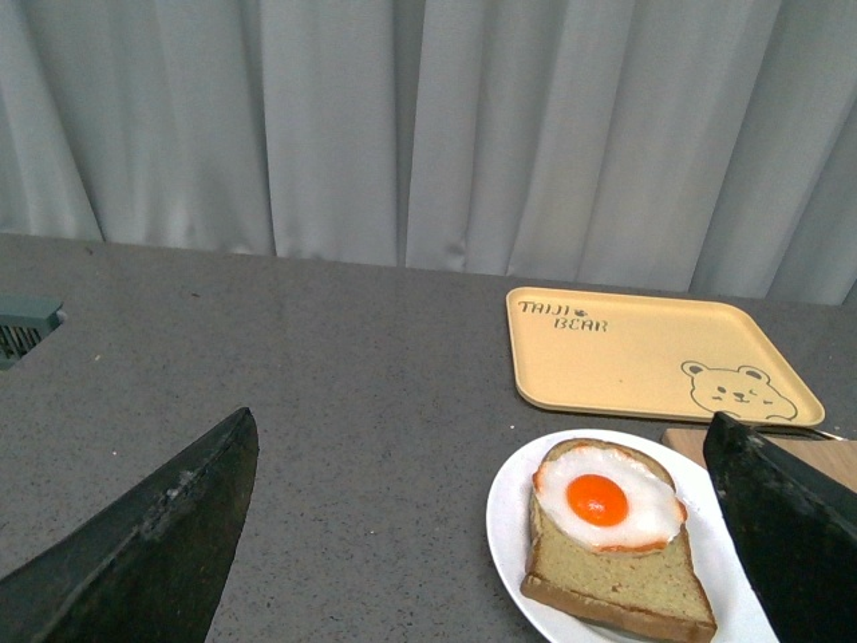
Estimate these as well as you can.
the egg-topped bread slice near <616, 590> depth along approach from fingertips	120 mm.
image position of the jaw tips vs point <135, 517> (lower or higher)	Higher.
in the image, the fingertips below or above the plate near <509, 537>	Above.
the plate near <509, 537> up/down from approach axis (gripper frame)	Down by 239 mm.
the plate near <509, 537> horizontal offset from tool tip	Right by 46 mm.
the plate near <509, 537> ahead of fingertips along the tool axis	166 mm.
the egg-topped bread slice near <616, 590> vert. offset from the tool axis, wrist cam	Down by 229 mm.
